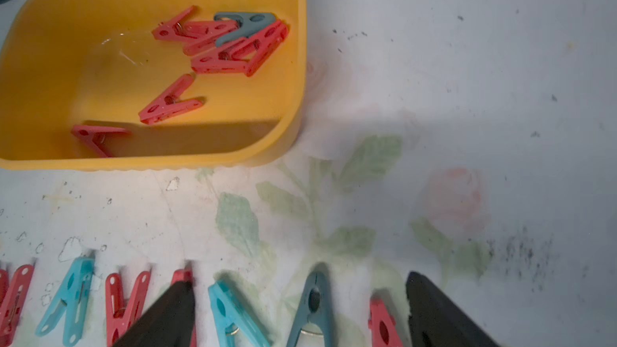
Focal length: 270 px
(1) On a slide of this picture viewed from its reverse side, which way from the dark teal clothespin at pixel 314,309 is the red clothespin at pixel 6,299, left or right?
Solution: right
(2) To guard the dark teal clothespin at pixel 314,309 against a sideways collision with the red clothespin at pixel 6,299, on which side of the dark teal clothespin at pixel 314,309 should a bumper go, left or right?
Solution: left
